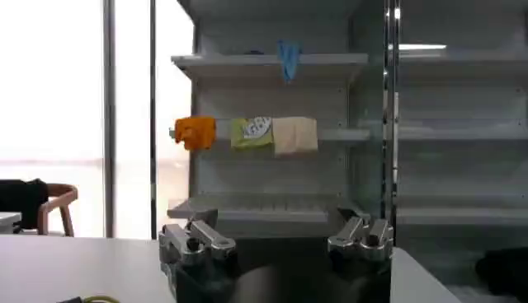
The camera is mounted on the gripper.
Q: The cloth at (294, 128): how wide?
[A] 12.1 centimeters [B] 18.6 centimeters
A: B
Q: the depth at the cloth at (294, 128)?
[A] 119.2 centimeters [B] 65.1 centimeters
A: A
